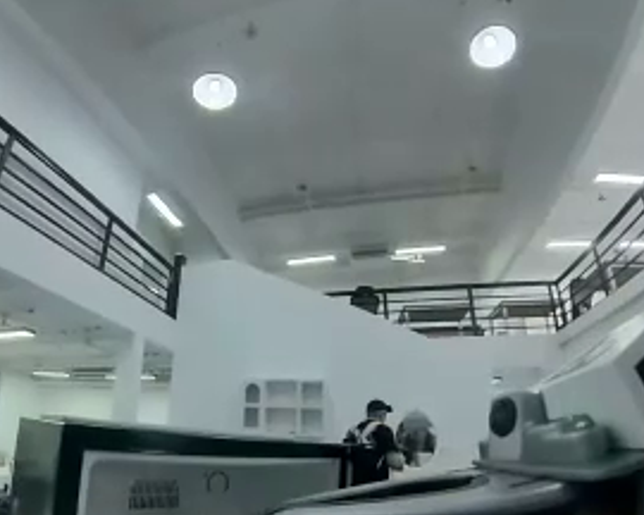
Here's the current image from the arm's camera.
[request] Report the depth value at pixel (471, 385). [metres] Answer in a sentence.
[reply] Relative to the camera, pixel (471, 385) sits at a depth of 4.21 metres.
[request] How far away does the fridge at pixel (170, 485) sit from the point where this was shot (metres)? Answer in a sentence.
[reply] The distance from the camera to the fridge at pixel (170, 485) is 0.46 metres.
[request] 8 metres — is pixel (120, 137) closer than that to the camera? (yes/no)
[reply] Yes.
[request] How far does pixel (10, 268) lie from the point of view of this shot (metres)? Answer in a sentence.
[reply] From where the picture was taken, pixel (10, 268) is about 2.17 metres away.
